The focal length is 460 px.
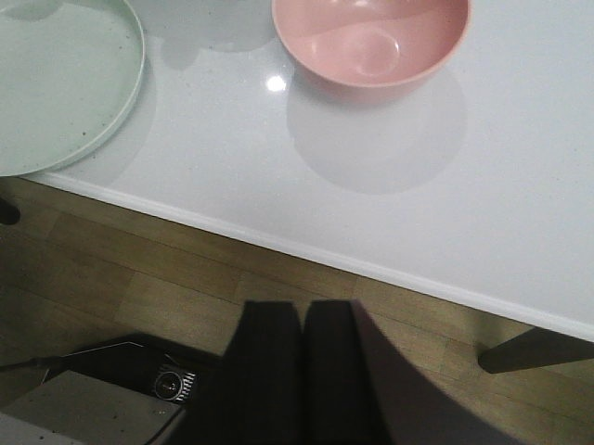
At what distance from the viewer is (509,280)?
306 mm

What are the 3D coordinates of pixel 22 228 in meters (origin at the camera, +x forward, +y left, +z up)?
(1.199, 0.706, -0.043)

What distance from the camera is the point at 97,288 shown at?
113.4cm

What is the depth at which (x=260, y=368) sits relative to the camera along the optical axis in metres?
0.082

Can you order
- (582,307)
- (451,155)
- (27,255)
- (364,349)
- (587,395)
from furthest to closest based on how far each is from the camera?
1. (27,255)
2. (587,395)
3. (451,155)
4. (582,307)
5. (364,349)

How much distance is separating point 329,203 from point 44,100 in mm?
238

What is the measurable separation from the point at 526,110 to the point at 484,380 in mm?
845

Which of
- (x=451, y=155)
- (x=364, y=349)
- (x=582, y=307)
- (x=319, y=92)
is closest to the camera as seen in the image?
(x=364, y=349)

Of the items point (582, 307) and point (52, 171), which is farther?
point (52, 171)

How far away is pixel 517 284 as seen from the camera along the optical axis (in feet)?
0.999

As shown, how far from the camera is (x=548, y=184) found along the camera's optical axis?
1.084 ft

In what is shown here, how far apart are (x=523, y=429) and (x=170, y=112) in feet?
3.346

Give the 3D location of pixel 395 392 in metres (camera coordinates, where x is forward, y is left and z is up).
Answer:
(0.074, -0.016, -0.029)

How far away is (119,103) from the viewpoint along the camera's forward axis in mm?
355

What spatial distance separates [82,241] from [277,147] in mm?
993

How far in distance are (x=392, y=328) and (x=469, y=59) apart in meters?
0.810

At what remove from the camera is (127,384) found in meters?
0.949

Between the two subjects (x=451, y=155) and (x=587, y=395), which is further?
(x=587, y=395)

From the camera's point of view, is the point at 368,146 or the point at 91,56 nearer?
the point at 368,146

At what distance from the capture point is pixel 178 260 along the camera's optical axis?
1.147 metres

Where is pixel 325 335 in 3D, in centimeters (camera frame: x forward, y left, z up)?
(9.5, -0.6, -2.6)

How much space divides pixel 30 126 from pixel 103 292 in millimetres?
863

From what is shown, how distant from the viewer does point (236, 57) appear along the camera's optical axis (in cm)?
37.5
